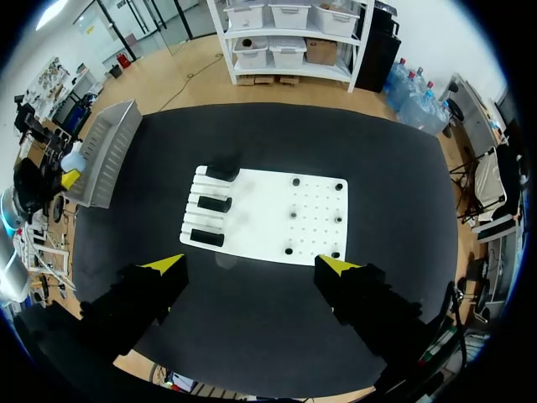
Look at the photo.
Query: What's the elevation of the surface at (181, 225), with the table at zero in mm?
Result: Its height is 0 mm.
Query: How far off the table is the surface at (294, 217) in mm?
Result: Its height is 16 mm.
